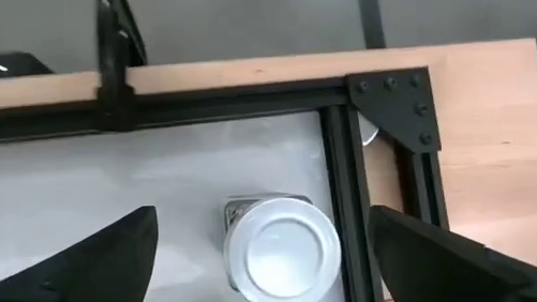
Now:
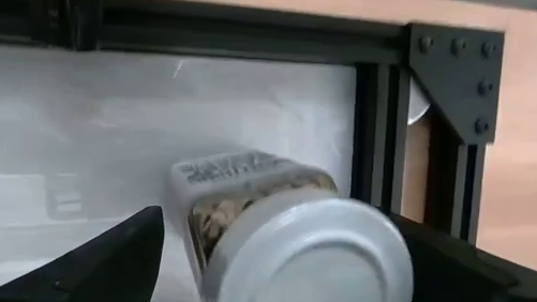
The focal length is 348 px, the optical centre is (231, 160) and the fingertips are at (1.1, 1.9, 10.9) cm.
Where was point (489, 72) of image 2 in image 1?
[421, 97]
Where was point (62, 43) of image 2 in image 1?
[114, 129]
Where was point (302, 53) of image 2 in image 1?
[272, 108]
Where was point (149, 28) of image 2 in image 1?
[169, 111]
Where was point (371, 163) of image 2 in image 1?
[338, 176]
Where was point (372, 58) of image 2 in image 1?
[325, 103]
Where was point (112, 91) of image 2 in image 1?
[152, 154]
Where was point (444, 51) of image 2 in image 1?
[378, 89]
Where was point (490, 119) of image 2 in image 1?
[432, 132]
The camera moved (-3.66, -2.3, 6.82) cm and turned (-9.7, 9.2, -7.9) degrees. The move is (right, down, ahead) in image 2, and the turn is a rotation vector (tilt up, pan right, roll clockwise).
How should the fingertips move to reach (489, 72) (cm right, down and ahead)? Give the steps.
In image 1: (421, 97)
Lens distortion: small
With the camera's turn undone = (421, 97) rotated by (9.7, -9.2, 7.9) degrees = (370, 63)
Parallax in x = 370 - 489 = -119 px
Pixels from centre = 370 - 231 = 139 px
Depth = (focal length * move right - pixels from centre * move ahead) / parallax = (348 * (-3.66) - 139 * 6.82) / (-119) = (-1273.68 - 947.98) / (-119) = -2221.66 / (-119) = 18.7 cm
Right of the camera ~ 14.0 cm
Down from the camera ~ -4.8 cm
Offset = (right, down, depth) - fingertips = (14.0, -4.8, 18.7) - (1.1, 1.9, 10.9) = (12.9, -6.7, 7.8) cm
Between the fingers? no
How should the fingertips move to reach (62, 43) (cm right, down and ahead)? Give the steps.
In image 1: (114, 129)
Lens distortion: small
With the camera's turn undone = (114, 129) rotated by (9.7, -9.2, 7.9) degrees = (53, 42)
Parallax in x = 53 - 62 = -9 px, too small to triangulate
Depth ~ 13.8 cm
Right of the camera = (x - centre x) * depth / focal length = (62 - 231) * 13.8 / 348 = -6.7 cm
Down from the camera = (y - centre y) * depth / focal length = (43 - 160) * 13.8 / 348 = -4.6 cm
Offset = (right, down, depth) - fingertips = (-6.7, -4.6, 13.8) - (1.1, 1.9, 10.9) = (-7.8, -6.5, 2.9) cm
Between the fingers? no
